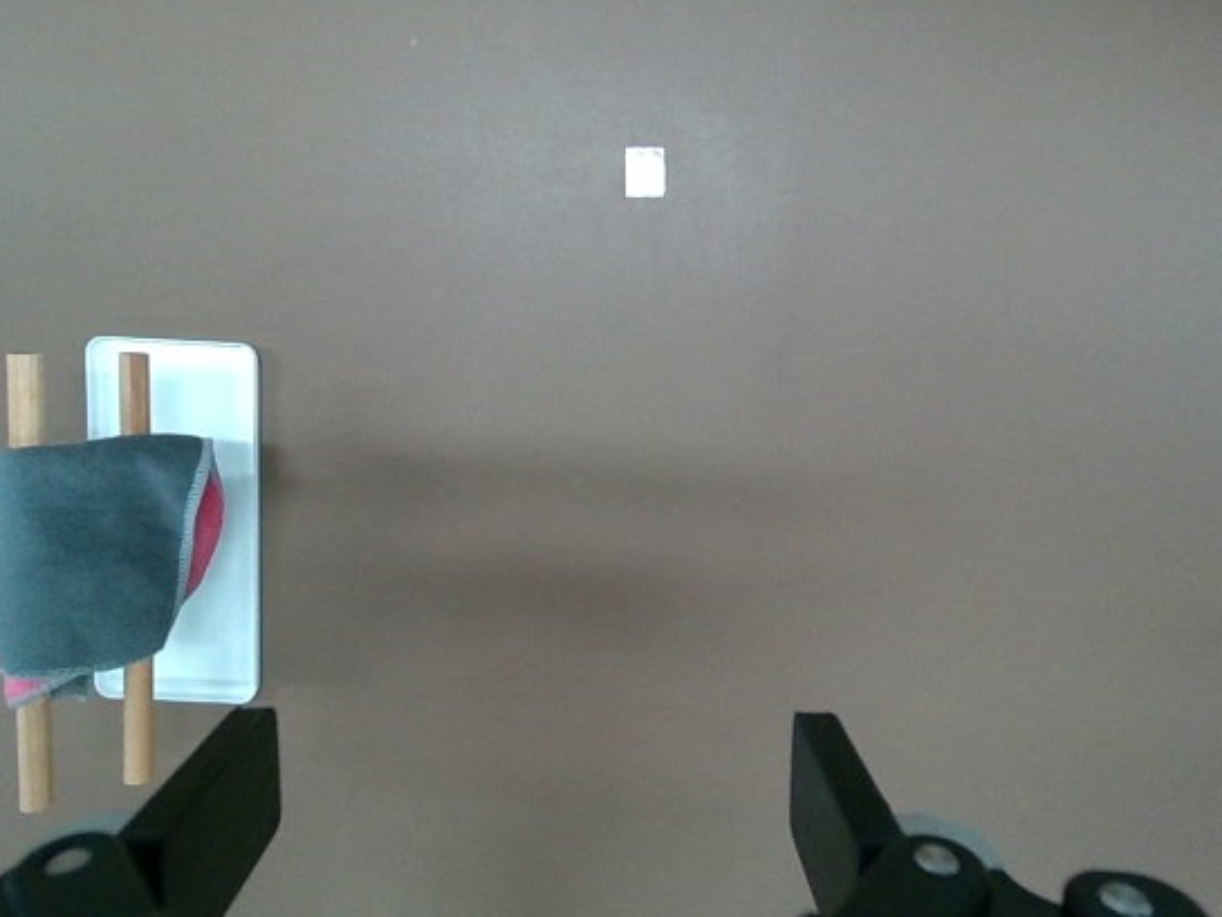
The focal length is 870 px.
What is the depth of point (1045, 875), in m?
0.606
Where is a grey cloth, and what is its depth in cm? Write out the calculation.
Pixel: (86, 519)
Edge pixels: (98, 440), (98, 669)
Size in the image = 669 - 440 = 229 px
Actual size ≈ 11.9 cm
Depth = focal length * actual size / size in the image = 870 * 11.9 / 229 = 45.2 cm
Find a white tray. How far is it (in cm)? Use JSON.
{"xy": [200, 380], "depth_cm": 54.8}
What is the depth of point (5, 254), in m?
0.539
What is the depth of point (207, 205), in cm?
53.8
